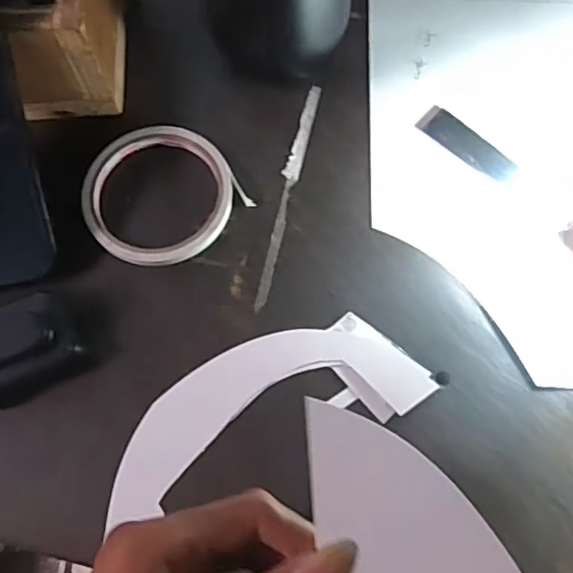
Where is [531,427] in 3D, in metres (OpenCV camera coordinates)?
(0.132, 0.076, 0.318)

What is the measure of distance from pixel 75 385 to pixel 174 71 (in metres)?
0.220

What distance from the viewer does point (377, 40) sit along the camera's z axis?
1.308 feet

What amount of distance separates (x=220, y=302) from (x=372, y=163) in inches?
5.16

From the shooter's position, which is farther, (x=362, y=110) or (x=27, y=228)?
(x=362, y=110)

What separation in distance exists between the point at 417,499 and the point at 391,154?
0.220 m

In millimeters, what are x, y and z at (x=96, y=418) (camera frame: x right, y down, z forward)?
(-104, 72, 315)

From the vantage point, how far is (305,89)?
38.7 cm

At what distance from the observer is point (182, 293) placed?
34.3 cm

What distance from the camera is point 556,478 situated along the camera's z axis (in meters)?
0.309

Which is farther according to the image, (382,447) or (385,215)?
(385,215)

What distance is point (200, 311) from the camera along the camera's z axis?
0.339 meters

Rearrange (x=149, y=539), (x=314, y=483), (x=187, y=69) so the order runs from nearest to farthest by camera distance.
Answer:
(x=149, y=539) < (x=314, y=483) < (x=187, y=69)

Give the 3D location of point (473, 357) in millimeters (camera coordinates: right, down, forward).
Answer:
(105, 40, 330)

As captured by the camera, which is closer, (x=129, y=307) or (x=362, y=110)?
(x=129, y=307)

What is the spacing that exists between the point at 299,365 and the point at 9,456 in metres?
0.165

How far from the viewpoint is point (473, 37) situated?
1.308ft

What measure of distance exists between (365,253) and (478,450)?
0.125m

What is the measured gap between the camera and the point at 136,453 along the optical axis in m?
0.311

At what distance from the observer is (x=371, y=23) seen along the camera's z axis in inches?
15.85

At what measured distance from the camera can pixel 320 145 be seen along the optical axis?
1.224ft

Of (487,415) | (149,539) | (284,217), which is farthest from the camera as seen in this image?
(284,217)
